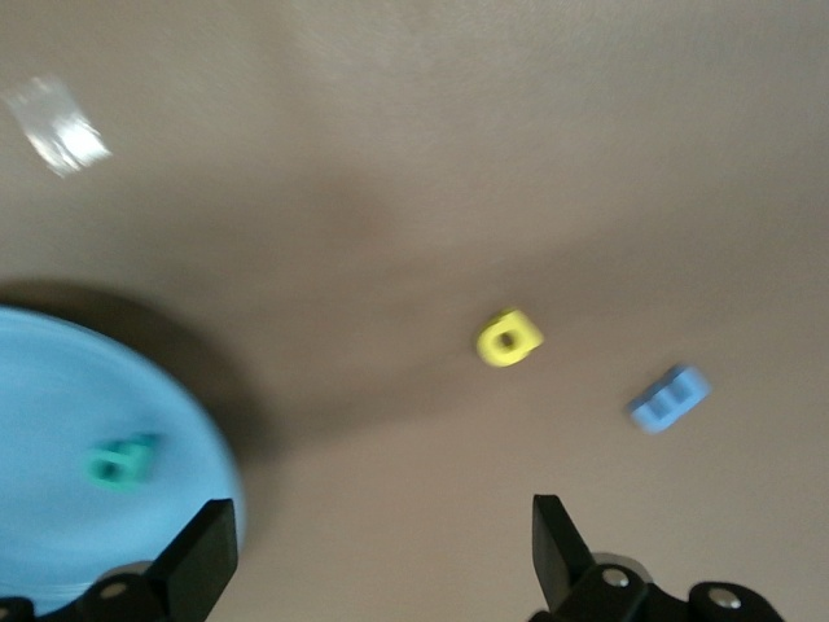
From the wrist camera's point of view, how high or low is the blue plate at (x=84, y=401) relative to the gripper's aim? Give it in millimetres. Estimate: 16 mm up.
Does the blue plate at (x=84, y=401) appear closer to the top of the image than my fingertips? Yes.
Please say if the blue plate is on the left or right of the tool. The blue plate? left.
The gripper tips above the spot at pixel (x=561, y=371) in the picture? No.
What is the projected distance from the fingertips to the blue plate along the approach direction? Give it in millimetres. About 74 mm along the axis.
